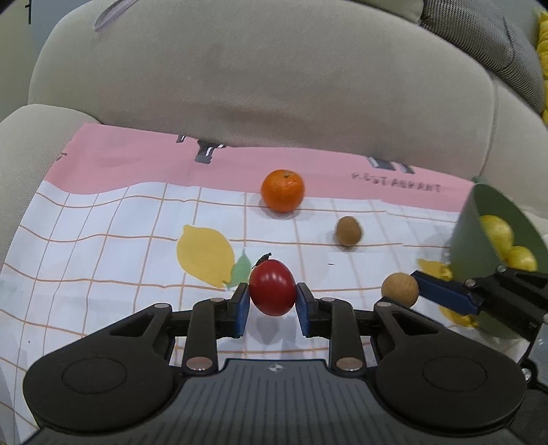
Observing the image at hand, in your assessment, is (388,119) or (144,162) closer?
(144,162)

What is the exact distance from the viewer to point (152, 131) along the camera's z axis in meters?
0.347

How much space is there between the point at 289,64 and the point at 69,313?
397mm

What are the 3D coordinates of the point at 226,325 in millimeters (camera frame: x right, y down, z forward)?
(-20, 40, 98)

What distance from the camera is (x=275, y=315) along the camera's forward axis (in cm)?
14.3

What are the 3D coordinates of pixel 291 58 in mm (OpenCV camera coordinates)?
(24, -245, 309)

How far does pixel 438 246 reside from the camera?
0.260 meters

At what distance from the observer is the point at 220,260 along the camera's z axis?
208mm

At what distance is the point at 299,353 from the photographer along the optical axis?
165mm

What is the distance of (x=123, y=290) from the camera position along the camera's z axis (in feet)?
0.570

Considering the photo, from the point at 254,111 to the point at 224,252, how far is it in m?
0.231

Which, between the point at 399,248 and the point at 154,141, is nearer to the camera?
the point at 399,248

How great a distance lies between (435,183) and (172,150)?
0.406 metres

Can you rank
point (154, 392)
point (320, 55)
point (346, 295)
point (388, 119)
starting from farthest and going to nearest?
point (388, 119) > point (320, 55) > point (346, 295) > point (154, 392)

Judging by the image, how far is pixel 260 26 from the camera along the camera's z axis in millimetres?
285

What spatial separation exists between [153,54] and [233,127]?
17.7 cm

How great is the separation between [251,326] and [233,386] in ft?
0.419

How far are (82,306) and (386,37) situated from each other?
525 millimetres

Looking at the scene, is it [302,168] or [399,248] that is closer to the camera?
[399,248]

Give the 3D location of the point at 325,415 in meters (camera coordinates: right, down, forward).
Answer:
(0.011, 0.040, 0.043)

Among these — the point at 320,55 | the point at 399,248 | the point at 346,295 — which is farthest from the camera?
the point at 320,55

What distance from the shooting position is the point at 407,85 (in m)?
0.333

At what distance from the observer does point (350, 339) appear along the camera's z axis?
0.234 feet
